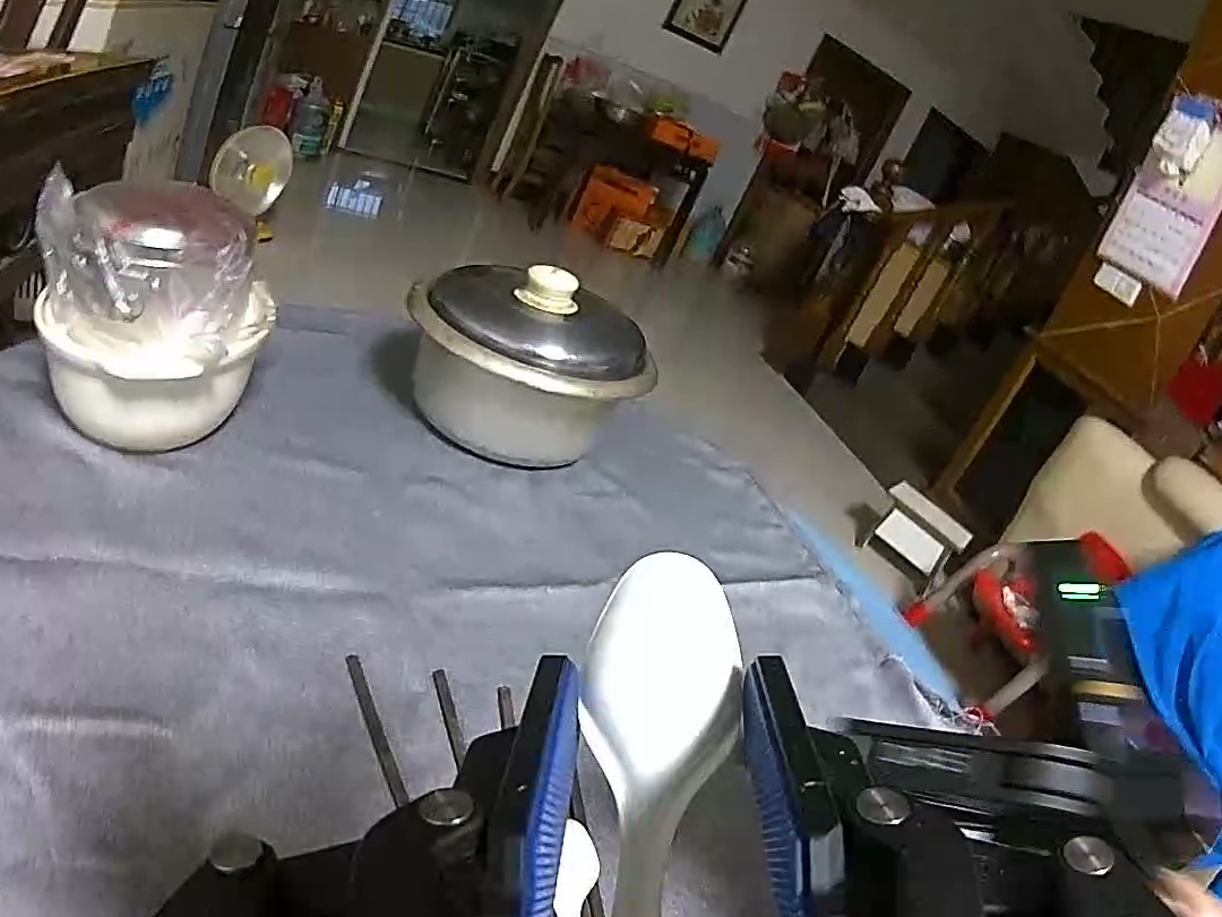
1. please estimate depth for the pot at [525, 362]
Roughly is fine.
49 cm
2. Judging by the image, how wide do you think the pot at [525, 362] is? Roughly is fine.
20 cm
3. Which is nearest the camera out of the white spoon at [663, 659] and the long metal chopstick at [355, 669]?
The white spoon
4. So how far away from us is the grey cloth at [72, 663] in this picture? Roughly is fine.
24 cm
